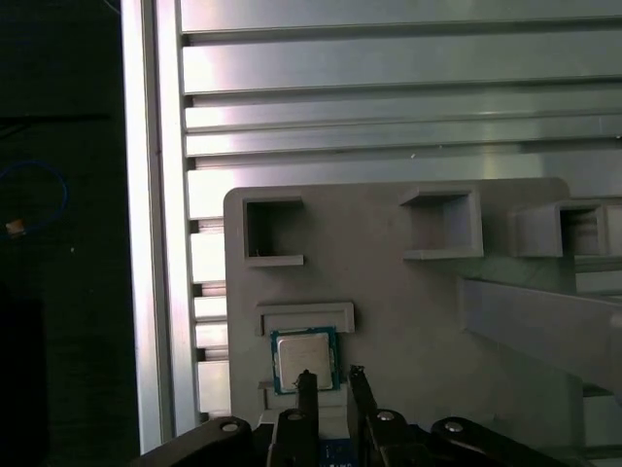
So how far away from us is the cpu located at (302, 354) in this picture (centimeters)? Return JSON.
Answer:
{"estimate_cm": 21.9}
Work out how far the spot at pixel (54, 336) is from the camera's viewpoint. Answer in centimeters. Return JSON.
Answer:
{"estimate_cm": 106.2}
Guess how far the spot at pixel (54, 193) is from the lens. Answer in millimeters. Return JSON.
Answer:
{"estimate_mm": 1084}
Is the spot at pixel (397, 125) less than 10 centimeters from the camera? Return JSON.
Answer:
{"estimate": false}
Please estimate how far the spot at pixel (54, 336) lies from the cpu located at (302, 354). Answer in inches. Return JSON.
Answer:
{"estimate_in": 44.2}
